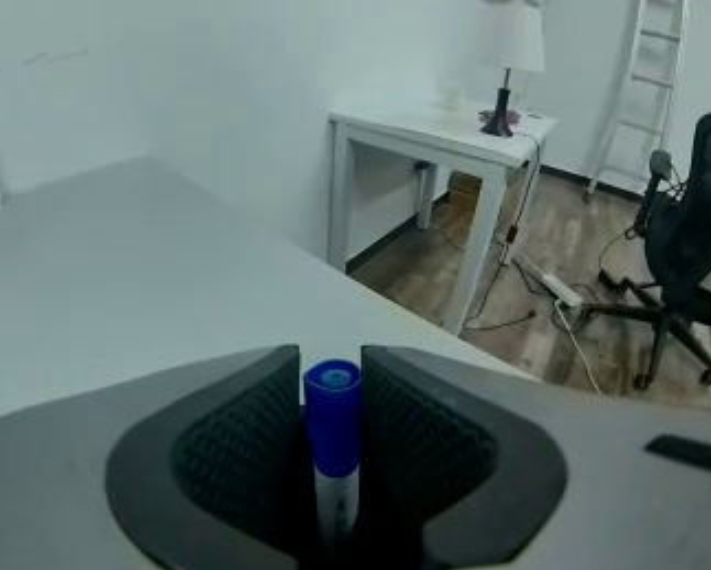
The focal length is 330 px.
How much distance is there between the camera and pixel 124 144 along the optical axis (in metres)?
0.462

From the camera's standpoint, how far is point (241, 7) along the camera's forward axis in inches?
18.25

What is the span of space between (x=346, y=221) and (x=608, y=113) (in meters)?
2.282

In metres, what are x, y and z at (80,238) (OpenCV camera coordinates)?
(-0.333, -0.038, 0.326)

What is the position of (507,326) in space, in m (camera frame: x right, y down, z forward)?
(0.541, 0.165, 1.186)

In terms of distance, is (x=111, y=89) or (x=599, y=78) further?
(x=599, y=78)

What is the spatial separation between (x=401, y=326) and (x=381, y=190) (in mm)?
982

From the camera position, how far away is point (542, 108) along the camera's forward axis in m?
2.156

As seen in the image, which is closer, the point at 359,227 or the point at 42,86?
the point at 42,86

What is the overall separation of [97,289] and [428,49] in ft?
4.165

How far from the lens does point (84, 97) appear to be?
0.365 meters

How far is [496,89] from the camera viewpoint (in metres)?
1.787

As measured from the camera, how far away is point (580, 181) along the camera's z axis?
2301mm

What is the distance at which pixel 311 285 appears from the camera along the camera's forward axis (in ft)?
1.100

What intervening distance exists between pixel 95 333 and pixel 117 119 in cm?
40.7

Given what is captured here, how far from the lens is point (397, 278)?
4.417ft

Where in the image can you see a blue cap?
(333, 397)

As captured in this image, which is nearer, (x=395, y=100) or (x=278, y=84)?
(x=278, y=84)
